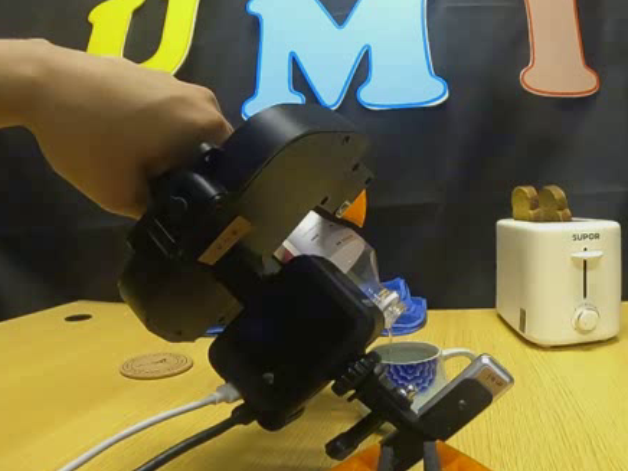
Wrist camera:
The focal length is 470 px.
- Pixel (510, 61) is how far from the camera?
- 67.5 cm
- Where in the image do you see a white toaster, and how far from the camera (in centimetres)?
- (556, 278), 46.1 cm
- What depth would a depth sensor at the camera report for pixel (622, 180)?
- 64.6 cm
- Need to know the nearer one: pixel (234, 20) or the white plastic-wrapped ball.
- The camera can't see the white plastic-wrapped ball from here.
